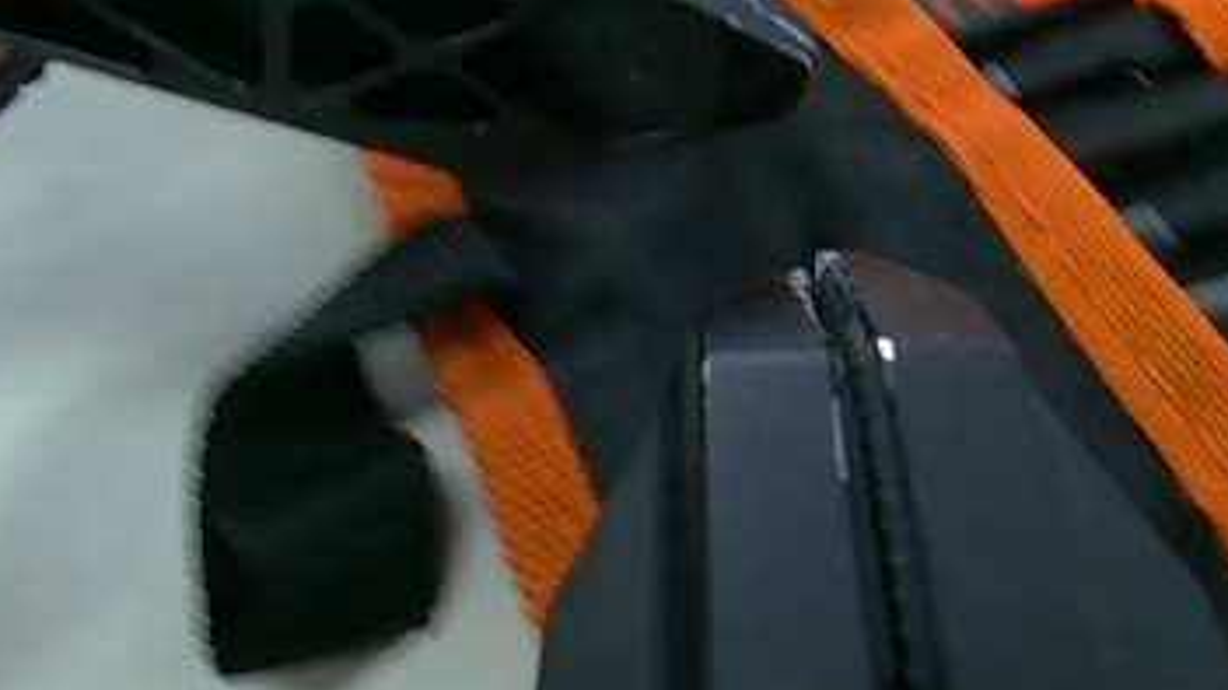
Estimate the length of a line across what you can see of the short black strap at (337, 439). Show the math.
Real size ≈ 4.0 cm
Edge pixels: (285, 663), (380, 257)
Size in pixels = √((380 - 285)² + (663 - 257)²) = 417 px
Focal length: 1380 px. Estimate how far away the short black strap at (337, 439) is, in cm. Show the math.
Depth = focal length × real size / size in pixels = 1380 × 4.0 / 417 = 13.2 cm
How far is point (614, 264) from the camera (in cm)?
13.9
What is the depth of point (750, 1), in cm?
11.5
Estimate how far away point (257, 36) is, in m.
0.110
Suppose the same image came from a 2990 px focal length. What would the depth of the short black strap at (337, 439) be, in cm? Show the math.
Depth = focal length × real size / size in pixels = 2990 × 4.0 / 417 = 28.7 cm
